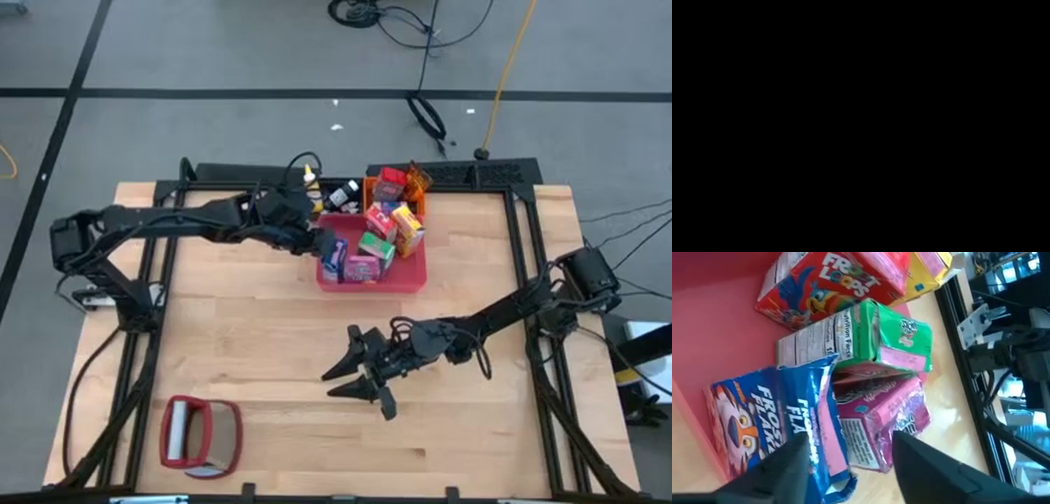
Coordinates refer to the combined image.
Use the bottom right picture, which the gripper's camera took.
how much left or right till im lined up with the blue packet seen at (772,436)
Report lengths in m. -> 0.041 m left
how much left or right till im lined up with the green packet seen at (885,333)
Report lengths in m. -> 0.030 m right
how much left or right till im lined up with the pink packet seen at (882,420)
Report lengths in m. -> 0.025 m right
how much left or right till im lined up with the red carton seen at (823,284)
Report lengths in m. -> 0.012 m left
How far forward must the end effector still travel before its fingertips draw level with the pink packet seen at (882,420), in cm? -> 4.5 cm
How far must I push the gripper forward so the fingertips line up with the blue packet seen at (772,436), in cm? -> 3.6 cm
